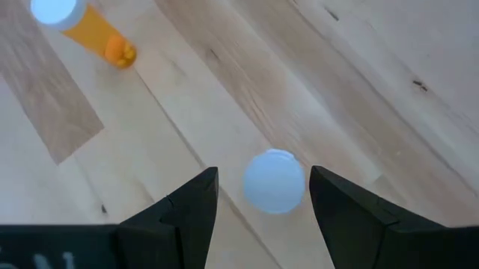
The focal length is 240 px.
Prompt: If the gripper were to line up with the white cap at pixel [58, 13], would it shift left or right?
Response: Left

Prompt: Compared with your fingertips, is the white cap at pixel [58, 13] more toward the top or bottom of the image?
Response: Top

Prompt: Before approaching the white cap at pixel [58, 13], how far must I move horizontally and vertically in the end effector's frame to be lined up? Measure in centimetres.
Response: 10.5 cm to the left, then 7.1 cm up

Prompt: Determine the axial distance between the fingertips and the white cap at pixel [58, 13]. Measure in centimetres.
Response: Roughly 4.0 cm

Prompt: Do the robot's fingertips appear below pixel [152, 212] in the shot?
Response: No

